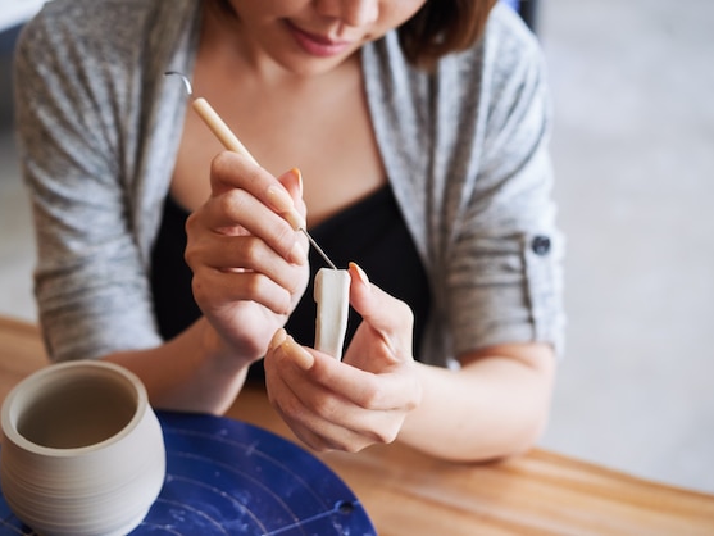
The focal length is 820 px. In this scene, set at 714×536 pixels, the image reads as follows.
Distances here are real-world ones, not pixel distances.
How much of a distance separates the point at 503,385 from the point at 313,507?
0.83 ft

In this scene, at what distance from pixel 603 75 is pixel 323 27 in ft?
7.80

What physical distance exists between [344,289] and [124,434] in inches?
7.6

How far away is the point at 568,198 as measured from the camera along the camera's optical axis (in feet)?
7.86

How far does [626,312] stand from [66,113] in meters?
1.54

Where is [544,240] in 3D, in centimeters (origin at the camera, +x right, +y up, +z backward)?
(20, 3, -87)

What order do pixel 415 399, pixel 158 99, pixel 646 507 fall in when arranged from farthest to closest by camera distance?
pixel 158 99
pixel 646 507
pixel 415 399

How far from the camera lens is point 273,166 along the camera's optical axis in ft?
3.01

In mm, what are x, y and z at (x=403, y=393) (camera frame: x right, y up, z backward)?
(33, -89, -584)

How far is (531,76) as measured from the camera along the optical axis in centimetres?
94

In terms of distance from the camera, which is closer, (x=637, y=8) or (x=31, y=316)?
(x=31, y=316)

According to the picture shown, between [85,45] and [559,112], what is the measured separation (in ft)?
6.87

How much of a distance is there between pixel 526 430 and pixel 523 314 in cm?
12

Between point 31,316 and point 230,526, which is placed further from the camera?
point 31,316

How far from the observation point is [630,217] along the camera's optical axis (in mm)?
2305

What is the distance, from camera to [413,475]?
785 mm

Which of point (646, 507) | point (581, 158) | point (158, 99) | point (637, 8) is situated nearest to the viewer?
point (646, 507)

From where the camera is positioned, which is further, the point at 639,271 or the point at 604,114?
the point at 604,114

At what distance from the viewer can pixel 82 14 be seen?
92cm

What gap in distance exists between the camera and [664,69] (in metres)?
2.90

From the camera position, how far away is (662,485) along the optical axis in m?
0.78

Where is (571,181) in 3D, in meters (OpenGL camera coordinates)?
(0.64, 0.26, -2.45)

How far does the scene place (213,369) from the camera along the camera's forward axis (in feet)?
2.51
